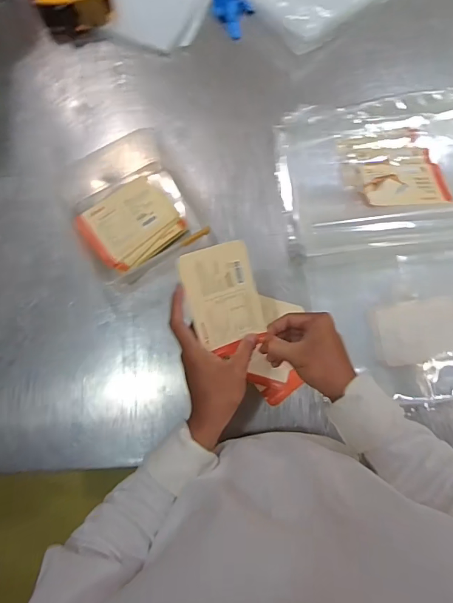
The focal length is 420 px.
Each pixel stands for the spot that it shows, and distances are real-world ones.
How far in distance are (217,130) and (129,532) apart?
605 mm

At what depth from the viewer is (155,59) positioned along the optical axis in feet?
2.447

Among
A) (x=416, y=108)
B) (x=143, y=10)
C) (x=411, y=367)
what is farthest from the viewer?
(x=143, y=10)

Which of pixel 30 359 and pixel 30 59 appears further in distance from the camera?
pixel 30 59

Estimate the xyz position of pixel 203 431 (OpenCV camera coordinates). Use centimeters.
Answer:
(-2.5, 14.1, 45.3)

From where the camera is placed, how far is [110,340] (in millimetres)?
626

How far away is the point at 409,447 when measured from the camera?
432 mm

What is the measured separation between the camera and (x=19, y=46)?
2.502 feet

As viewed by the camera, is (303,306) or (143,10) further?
(143,10)

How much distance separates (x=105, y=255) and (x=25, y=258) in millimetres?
137

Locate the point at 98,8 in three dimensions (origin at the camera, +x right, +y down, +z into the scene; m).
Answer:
(-0.222, -0.508, 0.722)

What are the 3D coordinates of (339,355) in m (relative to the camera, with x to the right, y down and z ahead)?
(0.127, 0.061, 0.470)

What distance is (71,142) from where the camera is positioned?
706 millimetres

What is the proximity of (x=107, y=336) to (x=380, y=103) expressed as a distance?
57.2 cm

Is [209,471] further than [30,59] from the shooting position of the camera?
No

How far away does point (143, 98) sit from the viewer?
2.432 ft

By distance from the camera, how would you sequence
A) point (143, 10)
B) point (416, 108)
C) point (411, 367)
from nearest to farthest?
1. point (411, 367)
2. point (416, 108)
3. point (143, 10)

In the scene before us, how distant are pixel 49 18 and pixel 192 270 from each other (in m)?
0.559

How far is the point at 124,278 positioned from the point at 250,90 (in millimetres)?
411

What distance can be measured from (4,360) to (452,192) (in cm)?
72.6

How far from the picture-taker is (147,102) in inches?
29.18

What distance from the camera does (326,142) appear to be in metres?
0.661

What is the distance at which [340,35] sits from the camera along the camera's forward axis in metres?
0.726
